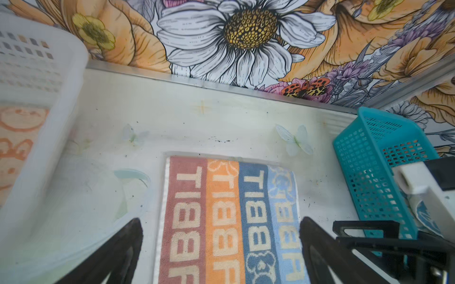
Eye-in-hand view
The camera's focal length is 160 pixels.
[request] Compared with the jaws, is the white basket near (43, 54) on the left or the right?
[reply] left
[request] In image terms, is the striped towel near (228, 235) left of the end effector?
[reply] no
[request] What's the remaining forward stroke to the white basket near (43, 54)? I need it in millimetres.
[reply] approximately 172 mm
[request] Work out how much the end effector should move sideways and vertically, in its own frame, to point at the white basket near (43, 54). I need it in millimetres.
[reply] left: 229 mm, then up: 84 mm
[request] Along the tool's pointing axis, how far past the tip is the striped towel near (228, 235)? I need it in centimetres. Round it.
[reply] approximately 10 cm
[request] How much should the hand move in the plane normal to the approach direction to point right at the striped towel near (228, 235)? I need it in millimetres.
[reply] right: 13 mm, then down: 165 mm
